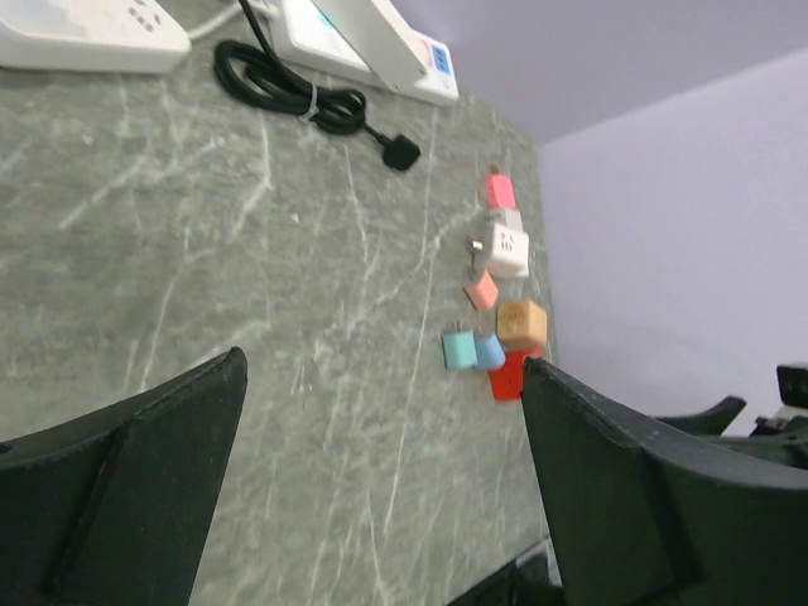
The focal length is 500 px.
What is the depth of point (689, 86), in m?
0.82
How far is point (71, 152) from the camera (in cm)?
32.4
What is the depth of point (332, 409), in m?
0.47
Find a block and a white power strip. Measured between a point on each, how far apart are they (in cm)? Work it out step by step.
Block: pixel (520, 318), depth ≈ 71.4 cm
White power strip: pixel (307, 41), depth ≈ 46.8 cm
Gap across the image ≈ 37.7 cm
Depth gap = 71.4 - 46.8 = 24.6 cm
Straight-line distance = sqrt(gap across the image^2 + depth gap^2) = sqrt(37.7^2 + 24.6^2) = 45.0 cm
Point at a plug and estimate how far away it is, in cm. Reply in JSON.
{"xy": [500, 195], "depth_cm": 78.4}
